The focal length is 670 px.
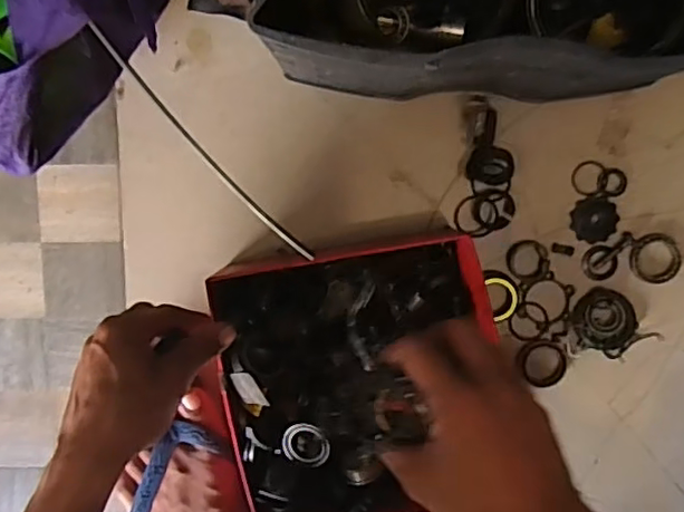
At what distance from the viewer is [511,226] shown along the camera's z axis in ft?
1.845

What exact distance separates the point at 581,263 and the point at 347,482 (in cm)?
26.7

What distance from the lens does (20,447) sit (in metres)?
0.589

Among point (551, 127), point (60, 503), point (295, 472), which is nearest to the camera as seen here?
point (60, 503)

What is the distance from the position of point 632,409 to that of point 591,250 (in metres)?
0.148

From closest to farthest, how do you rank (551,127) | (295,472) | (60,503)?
1. (60,503)
2. (295,472)
3. (551,127)

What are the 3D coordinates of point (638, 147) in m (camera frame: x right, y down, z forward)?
(0.248, -0.090, 0.561)

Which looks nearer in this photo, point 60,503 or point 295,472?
point 60,503

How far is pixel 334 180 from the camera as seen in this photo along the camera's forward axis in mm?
567

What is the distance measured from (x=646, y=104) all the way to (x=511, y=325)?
213mm

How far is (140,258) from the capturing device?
0.574 m

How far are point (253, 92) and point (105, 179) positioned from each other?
146 millimetres

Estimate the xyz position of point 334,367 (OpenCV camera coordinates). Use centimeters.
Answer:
(-0.6, 8.6, 50.9)

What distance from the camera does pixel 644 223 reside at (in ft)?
1.849

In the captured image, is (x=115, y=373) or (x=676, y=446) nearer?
(x=115, y=373)

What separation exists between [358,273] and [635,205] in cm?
24.9

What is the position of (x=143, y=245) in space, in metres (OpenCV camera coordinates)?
(-0.170, -0.008, 0.573)

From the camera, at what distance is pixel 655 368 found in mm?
579

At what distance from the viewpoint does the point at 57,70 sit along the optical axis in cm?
41.6

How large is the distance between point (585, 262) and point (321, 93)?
0.867ft

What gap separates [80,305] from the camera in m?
0.579

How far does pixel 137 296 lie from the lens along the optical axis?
0.575 meters
